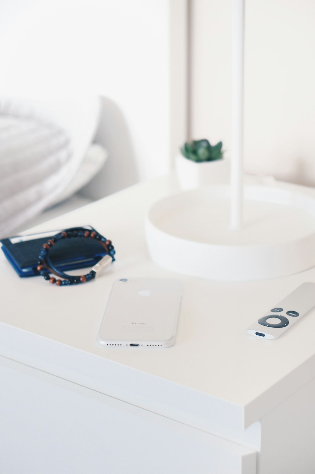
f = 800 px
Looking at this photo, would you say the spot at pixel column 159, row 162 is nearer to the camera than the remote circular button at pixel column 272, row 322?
No
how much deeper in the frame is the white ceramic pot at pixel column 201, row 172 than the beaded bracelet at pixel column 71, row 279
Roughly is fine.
About 24 centimetres
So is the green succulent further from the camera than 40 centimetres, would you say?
Yes
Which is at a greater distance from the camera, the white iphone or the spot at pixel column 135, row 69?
The spot at pixel column 135, row 69
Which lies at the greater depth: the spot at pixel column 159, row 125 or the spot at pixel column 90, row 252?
The spot at pixel column 159, row 125
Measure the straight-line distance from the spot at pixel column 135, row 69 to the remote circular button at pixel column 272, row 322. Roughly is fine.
About 60 centimetres
